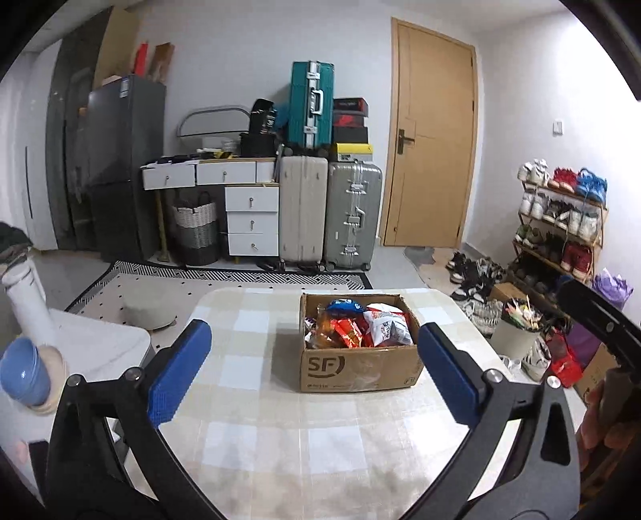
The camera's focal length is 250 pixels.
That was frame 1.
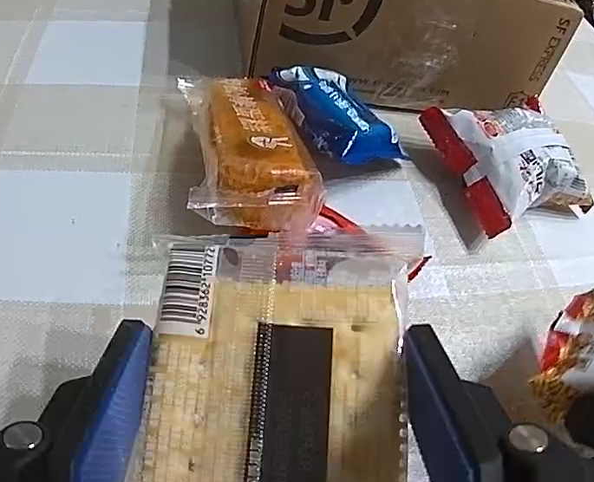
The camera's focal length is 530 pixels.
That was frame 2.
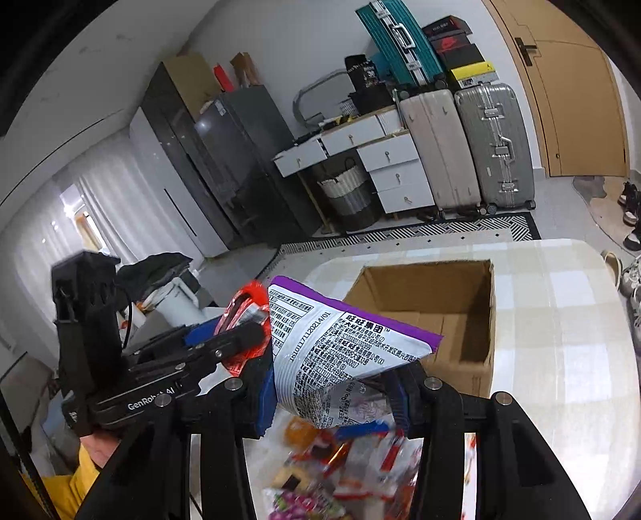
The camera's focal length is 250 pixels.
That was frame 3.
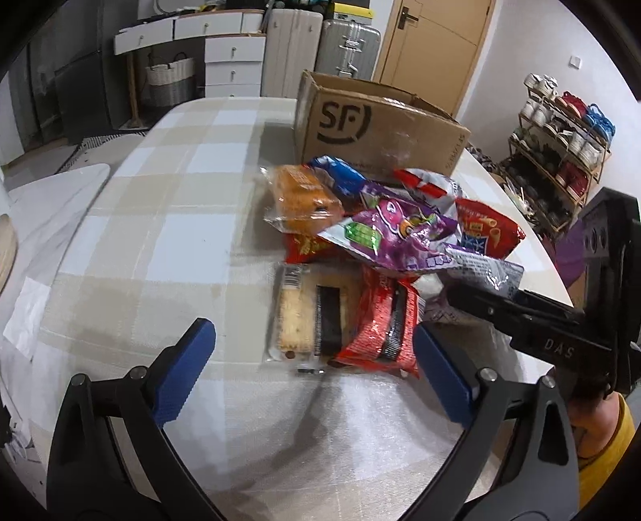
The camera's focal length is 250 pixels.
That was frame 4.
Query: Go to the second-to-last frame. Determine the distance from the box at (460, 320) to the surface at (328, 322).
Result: Around 32 centimeters, point to point.
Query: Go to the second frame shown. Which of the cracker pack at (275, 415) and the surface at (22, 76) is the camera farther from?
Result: That's the surface at (22, 76).
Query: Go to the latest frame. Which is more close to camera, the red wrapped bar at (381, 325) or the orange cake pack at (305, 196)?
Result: Going with the red wrapped bar.
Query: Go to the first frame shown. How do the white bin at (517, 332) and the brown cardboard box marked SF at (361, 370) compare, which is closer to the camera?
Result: The brown cardboard box marked SF is closest.
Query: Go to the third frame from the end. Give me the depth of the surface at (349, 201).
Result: 29 centimeters from the camera.
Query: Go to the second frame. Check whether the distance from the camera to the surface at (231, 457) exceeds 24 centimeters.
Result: no
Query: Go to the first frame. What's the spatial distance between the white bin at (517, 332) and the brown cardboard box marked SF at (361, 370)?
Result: It comes to 105 centimeters.
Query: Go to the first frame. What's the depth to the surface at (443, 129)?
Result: The depth is 205 centimeters.
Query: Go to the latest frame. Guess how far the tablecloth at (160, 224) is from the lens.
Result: It's roughly 23 centimeters from the lens.
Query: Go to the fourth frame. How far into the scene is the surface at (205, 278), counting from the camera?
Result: 20 centimeters or so.
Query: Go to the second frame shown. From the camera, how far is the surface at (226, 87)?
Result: It's roughly 28 centimeters from the lens.
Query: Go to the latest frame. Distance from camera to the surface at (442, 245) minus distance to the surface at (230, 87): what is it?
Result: That's about -123 centimeters.
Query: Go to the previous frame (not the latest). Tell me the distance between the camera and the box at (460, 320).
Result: Maybe 34 centimeters.
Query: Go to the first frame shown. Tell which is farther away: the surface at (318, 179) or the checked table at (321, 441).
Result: Farther: the surface at (318, 179)
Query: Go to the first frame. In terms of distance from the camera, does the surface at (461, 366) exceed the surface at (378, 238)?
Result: no
